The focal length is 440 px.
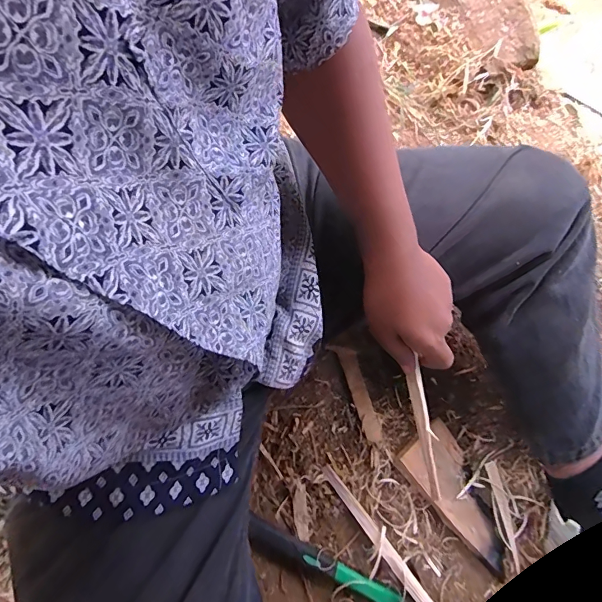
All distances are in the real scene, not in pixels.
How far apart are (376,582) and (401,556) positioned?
4.6 cm

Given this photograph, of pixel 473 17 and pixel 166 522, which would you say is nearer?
pixel 166 522

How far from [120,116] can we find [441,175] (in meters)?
0.338

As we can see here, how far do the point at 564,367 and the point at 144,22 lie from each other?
522 mm

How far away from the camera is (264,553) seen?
544mm

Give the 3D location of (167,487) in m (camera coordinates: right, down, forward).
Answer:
(-0.112, 0.156, 0.364)

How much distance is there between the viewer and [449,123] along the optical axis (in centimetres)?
82.6

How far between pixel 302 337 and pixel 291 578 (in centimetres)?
36.6

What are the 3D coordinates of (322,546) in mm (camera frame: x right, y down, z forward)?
(27, 319, 566)

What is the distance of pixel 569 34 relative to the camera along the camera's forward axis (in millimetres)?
1286

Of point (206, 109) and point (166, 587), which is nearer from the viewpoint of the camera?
point (206, 109)

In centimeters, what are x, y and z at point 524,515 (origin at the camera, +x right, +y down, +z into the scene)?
(31.9, 30.6, 62.1)

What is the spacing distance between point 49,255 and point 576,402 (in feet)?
1.847

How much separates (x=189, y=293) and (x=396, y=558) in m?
0.490

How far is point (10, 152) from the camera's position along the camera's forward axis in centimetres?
16.5

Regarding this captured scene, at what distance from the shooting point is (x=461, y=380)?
655 millimetres

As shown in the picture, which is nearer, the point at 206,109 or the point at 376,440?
the point at 206,109

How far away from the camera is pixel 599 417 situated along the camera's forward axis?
0.534 metres

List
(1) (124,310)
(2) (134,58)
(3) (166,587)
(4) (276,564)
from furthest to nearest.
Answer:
(4) (276,564), (3) (166,587), (1) (124,310), (2) (134,58)

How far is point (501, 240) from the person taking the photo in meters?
0.464

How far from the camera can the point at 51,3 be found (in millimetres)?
154

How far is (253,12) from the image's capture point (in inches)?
8.67

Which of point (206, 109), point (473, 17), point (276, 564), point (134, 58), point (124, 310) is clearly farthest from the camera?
point (473, 17)
